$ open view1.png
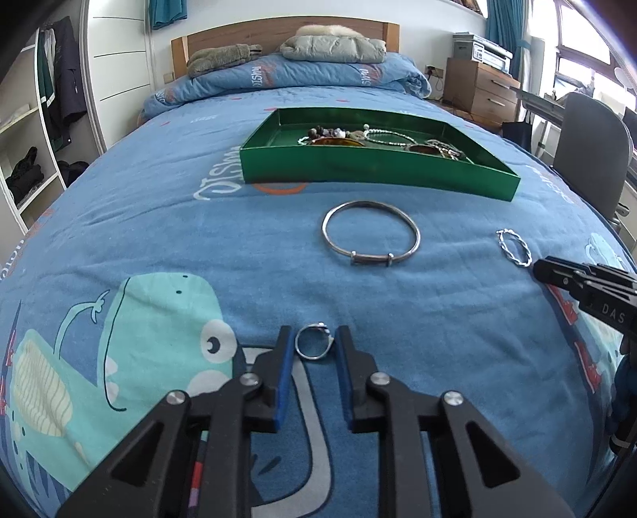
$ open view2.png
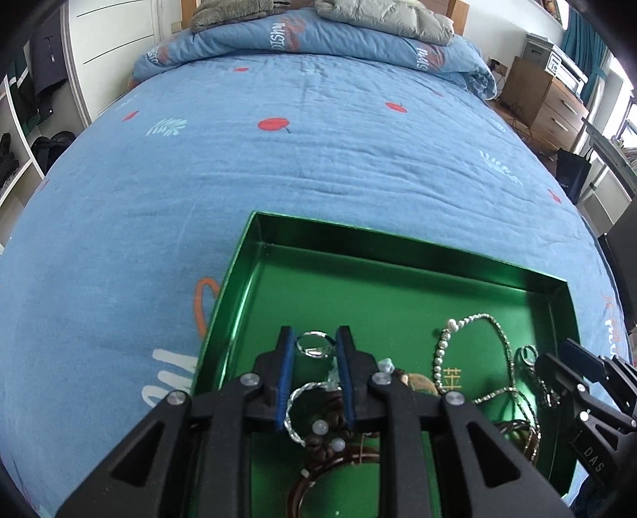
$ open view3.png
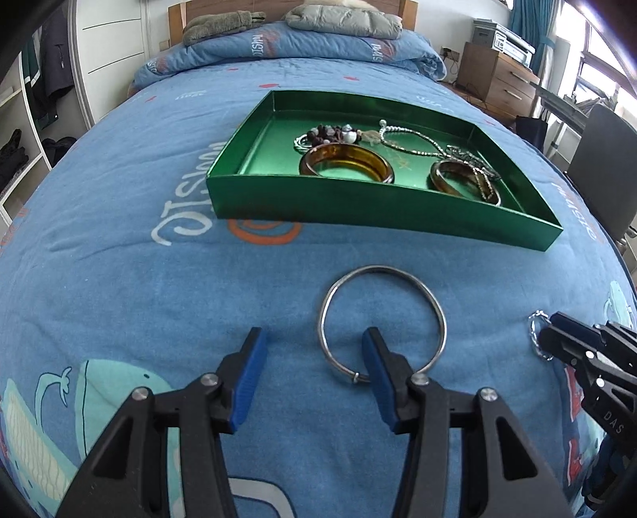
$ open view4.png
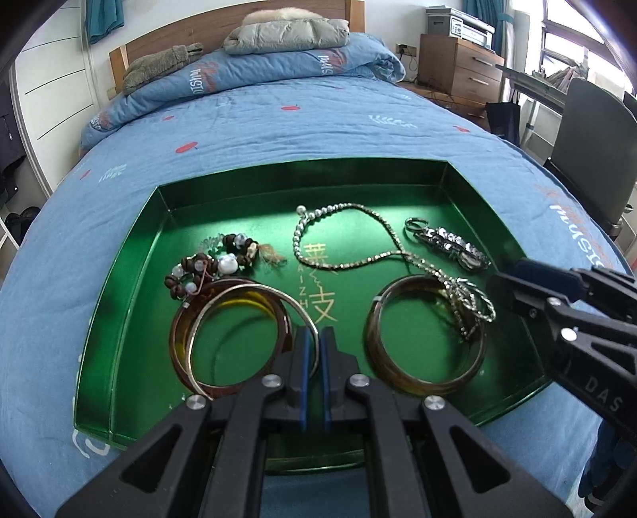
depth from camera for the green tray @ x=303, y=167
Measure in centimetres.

Roughly 20.7 cm from the viewpoint.

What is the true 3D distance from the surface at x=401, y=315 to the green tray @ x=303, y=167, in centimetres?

My estimate is 15.0 cm.

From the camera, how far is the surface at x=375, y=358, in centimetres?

About 11.9 cm from the camera.

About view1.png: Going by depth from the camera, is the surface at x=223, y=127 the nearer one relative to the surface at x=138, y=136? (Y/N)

Y

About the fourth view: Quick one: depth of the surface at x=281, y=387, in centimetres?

Roughly 7.4 cm.

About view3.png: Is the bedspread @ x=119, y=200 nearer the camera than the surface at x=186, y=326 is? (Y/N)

N

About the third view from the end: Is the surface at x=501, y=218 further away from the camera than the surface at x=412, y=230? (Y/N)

Y

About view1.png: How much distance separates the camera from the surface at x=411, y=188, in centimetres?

The surface at x=411, y=188 sits about 20.8 cm away.

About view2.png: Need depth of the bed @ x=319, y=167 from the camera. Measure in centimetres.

23.8 cm.

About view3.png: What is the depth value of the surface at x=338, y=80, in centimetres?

The camera is 45.9 cm from the surface at x=338, y=80.

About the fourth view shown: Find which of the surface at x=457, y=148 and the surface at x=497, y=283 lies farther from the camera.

The surface at x=457, y=148 is more distant.

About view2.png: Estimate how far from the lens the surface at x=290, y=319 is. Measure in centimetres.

The surface at x=290, y=319 sits about 15.2 cm away.

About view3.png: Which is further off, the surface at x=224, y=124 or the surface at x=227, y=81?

The surface at x=227, y=81 is farther.

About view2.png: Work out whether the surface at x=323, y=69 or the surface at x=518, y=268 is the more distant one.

The surface at x=323, y=69 is further away.

